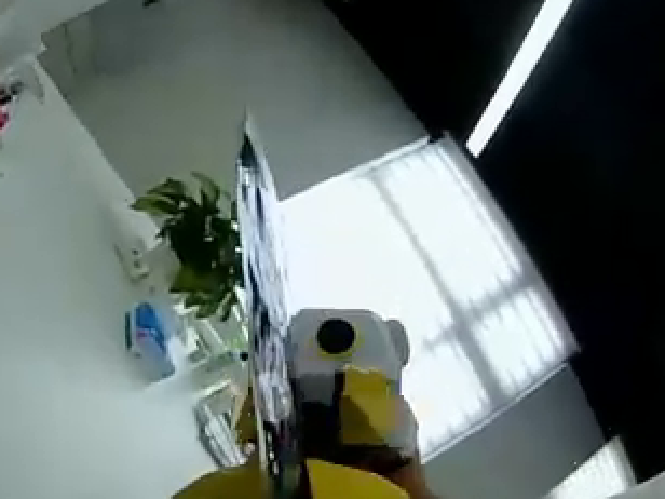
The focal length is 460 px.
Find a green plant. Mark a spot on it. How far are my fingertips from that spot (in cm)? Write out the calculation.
Where the fingertips would meet: at (276, 428), depth ≈ 12.4 cm
Green plant: at (195, 221), depth ≈ 111.1 cm
Ahead = object depth - fingertip depth = 111.1 - 12.4 = 98.7 cm
Right of the fingertips ≈ -21.8 cm
Down from the fingertips ≈ -12.6 cm
Total distance = sqrt(ahead^2 + right^2 + down^2) = sqrt(98.7^2 + (-21.8)^2 + (-12.6)^2) = 101.9 cm
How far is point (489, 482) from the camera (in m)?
2.212
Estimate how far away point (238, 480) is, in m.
0.092
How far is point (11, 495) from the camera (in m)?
0.277
